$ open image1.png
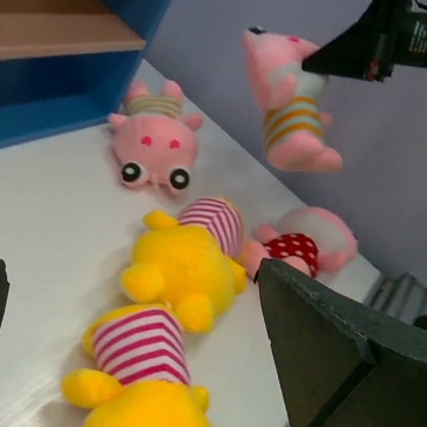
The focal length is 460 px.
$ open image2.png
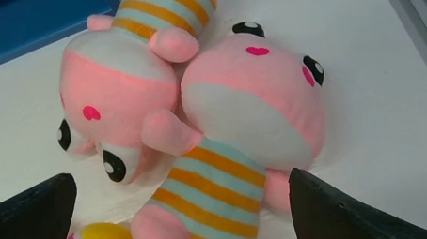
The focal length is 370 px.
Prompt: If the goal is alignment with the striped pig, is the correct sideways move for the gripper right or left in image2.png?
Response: left

